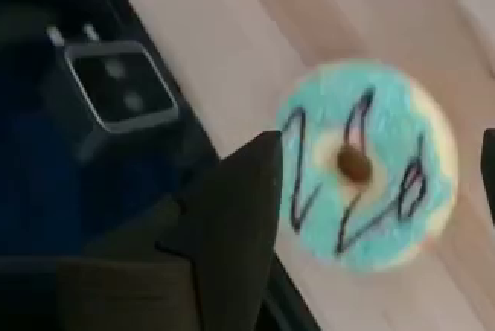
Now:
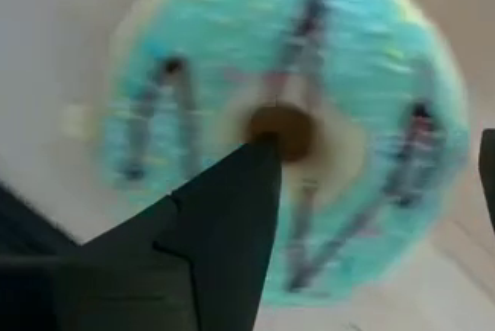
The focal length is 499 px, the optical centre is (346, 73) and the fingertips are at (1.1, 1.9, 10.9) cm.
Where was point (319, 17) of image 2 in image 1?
[371, 103]
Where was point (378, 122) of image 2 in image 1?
[394, 165]
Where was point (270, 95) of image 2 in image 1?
[345, 139]
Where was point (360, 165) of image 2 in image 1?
[383, 188]
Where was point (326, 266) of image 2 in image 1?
[355, 244]
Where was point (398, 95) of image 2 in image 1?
[406, 152]
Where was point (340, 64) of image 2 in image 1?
[379, 129]
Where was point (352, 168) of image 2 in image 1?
[379, 189]
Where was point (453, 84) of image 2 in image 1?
[438, 152]
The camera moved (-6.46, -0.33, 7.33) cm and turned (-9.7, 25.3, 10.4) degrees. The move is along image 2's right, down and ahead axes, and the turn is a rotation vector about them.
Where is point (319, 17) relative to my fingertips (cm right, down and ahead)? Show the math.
Match in image 1: (371, 103)
Lens distortion: small
Corrected for the turn = (371, 103) rotated by (9.7, -25.3, -10.4) degrees = (138, 32)
Disparity in x = 138 - 319 = -181 px
Pixels from centre = 138 - 346 = -208 px
Depth = (focal length * move right - pixels from centre * move ahead) / disparity = (499 * (-6.46) - (-208) * 7.33) / (-181) = (-3223.54 - (-1524.64)) / (-181) = -1698.9 / (-181) = 9.4 cm
Right of the camera = (x - centre x) * depth / focal length = (319 - 346) * 9.4 / 499 = -0.5 cm
Down from the camera = (y - centre y) * depth / focal length = (17 - 73) * 9.4 / 499 = -1.1 cm
Offset = (right, down, depth) - fingertips = (-0.5, -1.1, 9.4) - (1.1, 1.9, 10.9) = (-1.6, -3.0, -1.5) cm
Between the fingers? no
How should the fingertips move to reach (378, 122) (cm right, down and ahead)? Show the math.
Match in image 1: (394, 165)
Lens distortion: small
Corrected for the turn = (394, 165) rotated by (9.7, -25.3, -10.4) degrees = (177, 91)
Disparity in x = 177 - 378 = -201 px
Pixels from centre = 177 - 346 = -169 px
Depth = (focal length * move right - pixels from centre * move ahead) / disparity = (499 * (-6.46) - (-169) * 7.33) / (-201) = (-3223.54 - (-1238.77)) / (-201) = -1984.77 / (-201) = 9.9 cm
Right of the camera = (x - centre x) * depth / focal length = (378 - 346) * 9.9 / 499 = 0.6 cm
Down from the camera = (y - centre y) * depth / focal length = (122 - 73) * 9.9 / 499 = 1.0 cm
Offset = (right, down, depth) - fingertips = (0.6, 1.0, 9.9) - (1.1, 1.9, 10.9) = (-0.5, -0.9, -1.0) cm
Between the fingers? maybe
